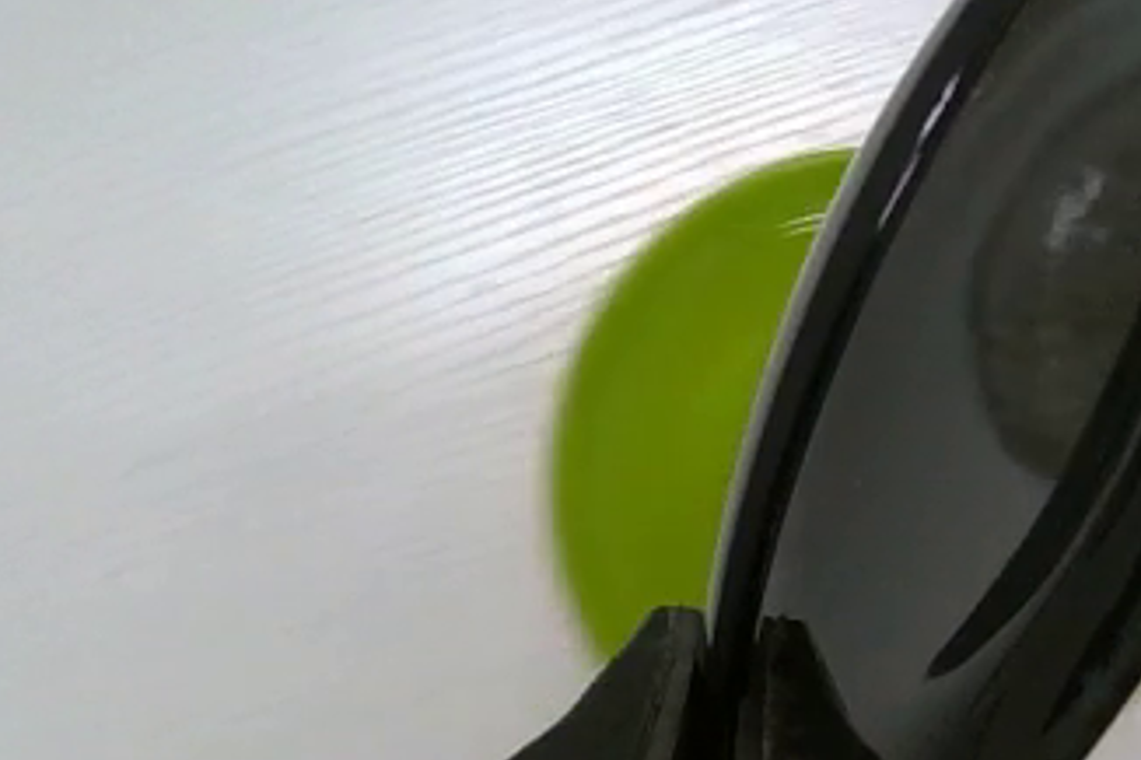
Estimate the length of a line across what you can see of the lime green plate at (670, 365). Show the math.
Real size ≈ 10.9 cm
Edge pixels: (588, 637), (735, 184)
Size in pixels = √((735 - 588)² + (637 - 184)²) = 476 px
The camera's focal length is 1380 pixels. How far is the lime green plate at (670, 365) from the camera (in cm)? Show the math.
Depth = focal length × real size / size in pixels = 1380 × 10.9 / 476 = 31.6 cm
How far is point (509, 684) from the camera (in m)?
0.329
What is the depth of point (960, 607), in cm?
19.5
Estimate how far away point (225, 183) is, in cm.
32.2
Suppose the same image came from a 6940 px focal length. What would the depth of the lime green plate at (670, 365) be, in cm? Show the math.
Depth = focal length × real size / size in pixels = 6940 × 10.9 / 476 = 158.9 cm
